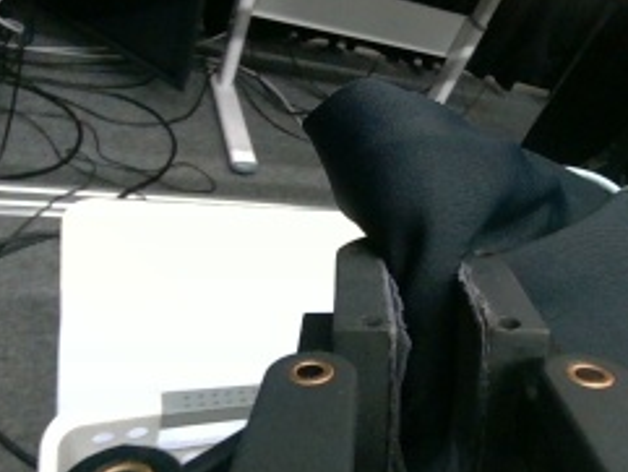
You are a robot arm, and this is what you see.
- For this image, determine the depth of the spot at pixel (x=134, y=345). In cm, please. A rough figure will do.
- Maybe 36 cm.
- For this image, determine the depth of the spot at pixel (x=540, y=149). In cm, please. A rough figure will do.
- 177 cm.
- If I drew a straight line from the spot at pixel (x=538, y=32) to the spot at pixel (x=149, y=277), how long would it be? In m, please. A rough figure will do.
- The distance is about 2.41 m.
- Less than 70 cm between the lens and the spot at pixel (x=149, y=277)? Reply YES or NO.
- YES.
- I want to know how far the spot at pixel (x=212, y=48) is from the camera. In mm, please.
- 1884 mm from the camera.
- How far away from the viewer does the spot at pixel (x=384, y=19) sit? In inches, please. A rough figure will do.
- 70 in.
